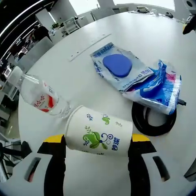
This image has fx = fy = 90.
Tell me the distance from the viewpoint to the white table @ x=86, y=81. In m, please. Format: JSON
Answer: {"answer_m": 0.260}
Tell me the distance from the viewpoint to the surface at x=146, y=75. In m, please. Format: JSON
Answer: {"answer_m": 0.172}
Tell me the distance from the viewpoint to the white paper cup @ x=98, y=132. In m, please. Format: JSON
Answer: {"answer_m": 0.095}
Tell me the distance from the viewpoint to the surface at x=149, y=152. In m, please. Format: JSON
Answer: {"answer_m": 0.060}
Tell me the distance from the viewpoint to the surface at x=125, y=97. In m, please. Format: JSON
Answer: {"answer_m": 0.157}
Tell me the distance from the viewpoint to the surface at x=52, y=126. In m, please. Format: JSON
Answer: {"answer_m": 0.225}
